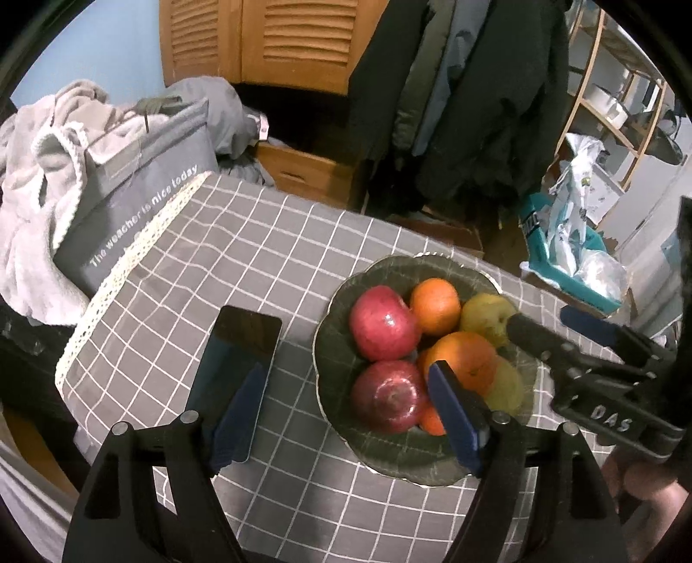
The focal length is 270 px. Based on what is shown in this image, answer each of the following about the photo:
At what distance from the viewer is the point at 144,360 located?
224 mm

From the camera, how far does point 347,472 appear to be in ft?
0.69

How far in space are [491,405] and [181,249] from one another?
398 millimetres

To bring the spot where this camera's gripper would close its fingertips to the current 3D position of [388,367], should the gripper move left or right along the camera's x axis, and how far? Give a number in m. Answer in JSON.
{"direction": "right", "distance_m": 0.038}

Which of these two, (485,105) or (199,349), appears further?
(485,105)

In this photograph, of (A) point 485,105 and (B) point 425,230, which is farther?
(B) point 425,230

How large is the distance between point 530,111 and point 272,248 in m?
0.58

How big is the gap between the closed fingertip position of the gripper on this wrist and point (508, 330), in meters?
0.10

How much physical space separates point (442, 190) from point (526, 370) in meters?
0.38

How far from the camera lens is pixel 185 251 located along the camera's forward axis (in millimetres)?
299

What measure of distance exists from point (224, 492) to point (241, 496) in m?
0.02

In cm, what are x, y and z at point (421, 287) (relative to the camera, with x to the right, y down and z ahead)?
(8.1, -0.5, 27.2)

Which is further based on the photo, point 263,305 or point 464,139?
point 464,139

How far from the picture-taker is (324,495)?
7.55 inches

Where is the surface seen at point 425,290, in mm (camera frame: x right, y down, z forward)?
(84, -2, 266)

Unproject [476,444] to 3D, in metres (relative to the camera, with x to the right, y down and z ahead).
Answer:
(0.040, 0.046, 0.064)

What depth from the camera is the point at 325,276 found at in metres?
0.32

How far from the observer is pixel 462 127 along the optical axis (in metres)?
0.37

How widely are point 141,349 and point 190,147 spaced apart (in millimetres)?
306

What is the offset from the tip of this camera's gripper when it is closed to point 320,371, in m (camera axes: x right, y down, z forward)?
(-0.021, 0.036, 0.099)

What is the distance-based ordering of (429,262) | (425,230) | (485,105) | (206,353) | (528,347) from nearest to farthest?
(528,347) < (206,353) < (429,262) < (485,105) < (425,230)

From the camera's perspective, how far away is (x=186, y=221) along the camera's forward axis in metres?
0.32

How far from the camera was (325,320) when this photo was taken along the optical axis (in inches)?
9.68

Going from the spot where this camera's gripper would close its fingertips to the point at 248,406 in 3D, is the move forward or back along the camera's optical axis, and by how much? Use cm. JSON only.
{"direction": "back", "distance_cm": 4.2}

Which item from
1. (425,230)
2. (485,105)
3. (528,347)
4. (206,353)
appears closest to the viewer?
(528,347)

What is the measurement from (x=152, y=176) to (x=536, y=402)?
0.59 m

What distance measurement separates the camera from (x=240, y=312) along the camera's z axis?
27.7 centimetres
